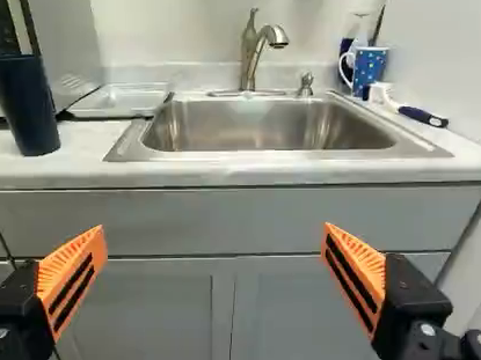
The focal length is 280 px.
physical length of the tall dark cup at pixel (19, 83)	6.7 inches
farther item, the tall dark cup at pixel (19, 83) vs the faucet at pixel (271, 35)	The faucet
